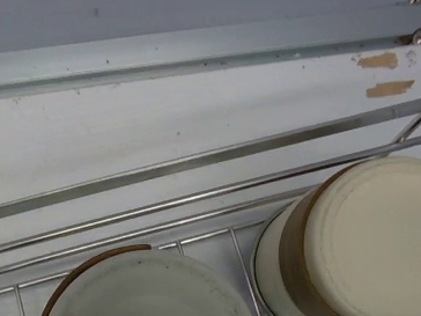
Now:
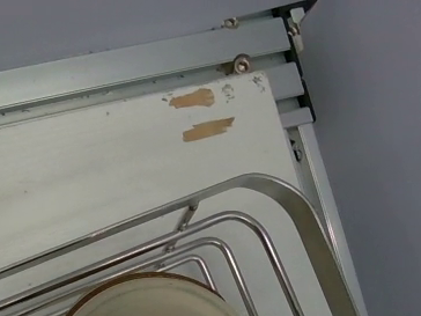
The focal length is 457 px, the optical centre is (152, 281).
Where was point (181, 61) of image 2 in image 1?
[364, 31]
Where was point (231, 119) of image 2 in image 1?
[412, 82]
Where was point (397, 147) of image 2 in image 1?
out of view
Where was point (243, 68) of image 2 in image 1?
[420, 42]
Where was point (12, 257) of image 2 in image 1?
[210, 178]
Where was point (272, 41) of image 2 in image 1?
out of view
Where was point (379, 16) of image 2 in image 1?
out of view
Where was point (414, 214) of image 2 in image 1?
out of view
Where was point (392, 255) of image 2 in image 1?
out of view
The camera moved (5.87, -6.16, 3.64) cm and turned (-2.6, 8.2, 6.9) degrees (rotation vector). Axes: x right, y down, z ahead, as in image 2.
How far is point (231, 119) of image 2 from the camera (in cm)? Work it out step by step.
In image 1: (412, 82)
Lens distortion: small
Corrected for the turn = (412, 82) rotated by (2.6, -8.2, -6.9) degrees = (311, 46)
Parallax in x = 311 - 231 = 80 px
Pixels from centre = 311 - 152 = 159 px
Depth = (focal length * move right - pixels from centre * move ahead) / parallax = (457 * 5.87 - 159 * 3.64) / 80 = (2682.59 - 578.76) / 80 = 2103.83 / 80 = 26.3 cm
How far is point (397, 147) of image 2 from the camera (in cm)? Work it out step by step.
In image 1: out of view, so can't triangulate
Depth by eye ~ 24.6 cm
